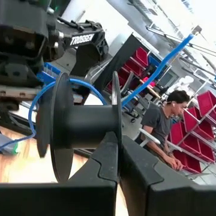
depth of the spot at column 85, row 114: 0.4 ft
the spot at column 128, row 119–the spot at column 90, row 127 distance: 15.0 ft
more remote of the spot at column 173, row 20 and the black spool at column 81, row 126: the spot at column 173, row 20
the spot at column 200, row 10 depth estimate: 14.7 ft
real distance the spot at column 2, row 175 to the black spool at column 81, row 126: 1.6 ft
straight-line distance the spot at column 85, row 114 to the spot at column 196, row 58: 18.9 ft
